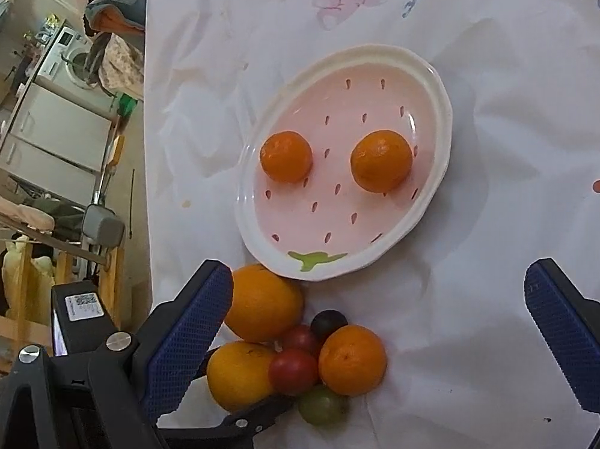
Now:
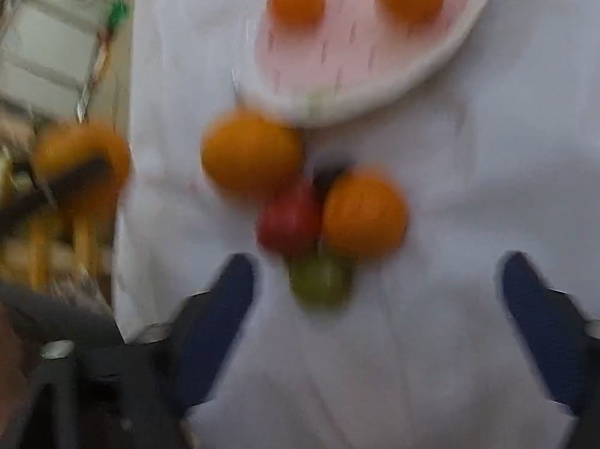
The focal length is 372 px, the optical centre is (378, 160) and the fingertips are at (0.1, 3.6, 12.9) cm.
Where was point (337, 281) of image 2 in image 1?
[335, 408]
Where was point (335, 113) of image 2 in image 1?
[325, 271]
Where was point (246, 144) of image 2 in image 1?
[254, 293]
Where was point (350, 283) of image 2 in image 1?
[346, 409]
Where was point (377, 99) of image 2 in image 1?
[359, 262]
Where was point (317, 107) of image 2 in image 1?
[309, 266]
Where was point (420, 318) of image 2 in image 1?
[400, 438]
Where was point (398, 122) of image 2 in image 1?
[378, 281]
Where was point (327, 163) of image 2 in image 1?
[321, 311]
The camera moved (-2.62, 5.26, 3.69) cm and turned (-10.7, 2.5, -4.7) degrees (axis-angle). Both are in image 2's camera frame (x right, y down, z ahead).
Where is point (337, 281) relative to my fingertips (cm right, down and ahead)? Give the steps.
Match in image 1: (335, 408)
Lens distortion: too large to triangulate
Depth ≈ 17.3 cm
Right of the camera ≈ -2.0 cm
Down from the camera ≈ 5.9 cm
From the fingertips = (right, down, depth) - fingertips = (-2.0, 5.9, 17.3) - (0.1, 3.6, 12.9) = (-2.1, 2.3, 4.4) cm
If I closed now, would that point be between the fingertips? no
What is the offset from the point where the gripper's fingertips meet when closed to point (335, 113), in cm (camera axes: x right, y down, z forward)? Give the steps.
Match in image 1: (325, 271)
Lens distortion: too large to triangulate
Depth ≈ 19.6 cm
Right of the camera = (x - centre x) * depth / focal length = (335 - 378) * 19.6 / 372 = -2.3 cm
Down from the camera = (y - centre y) * depth / focal length = (113 - 160) * 19.6 / 372 = -2.5 cm
From the fingertips = (right, down, depth) - fingertips = (-2.3, -2.5, 19.6) - (0.1, 3.6, 12.9) = (-2.4, -6.1, 6.7) cm
If I closed now, would that point be between the fingertips? no
